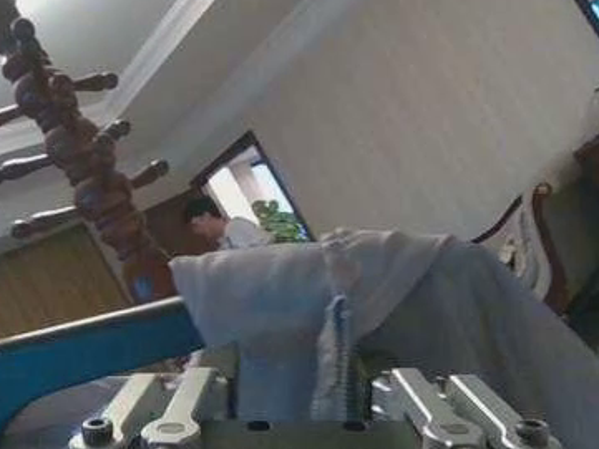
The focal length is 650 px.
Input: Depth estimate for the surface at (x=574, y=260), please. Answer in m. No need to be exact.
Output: 3.1 metres
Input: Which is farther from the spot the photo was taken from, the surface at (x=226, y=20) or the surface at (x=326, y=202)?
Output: The surface at (x=326, y=202)
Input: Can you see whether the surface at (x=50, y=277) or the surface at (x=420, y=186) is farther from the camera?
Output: The surface at (x=50, y=277)
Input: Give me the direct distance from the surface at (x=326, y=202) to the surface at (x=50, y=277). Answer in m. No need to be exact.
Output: 2.3 metres
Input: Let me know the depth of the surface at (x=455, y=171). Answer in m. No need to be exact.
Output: 4.0 metres
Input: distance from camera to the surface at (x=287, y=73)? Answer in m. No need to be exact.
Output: 4.6 metres
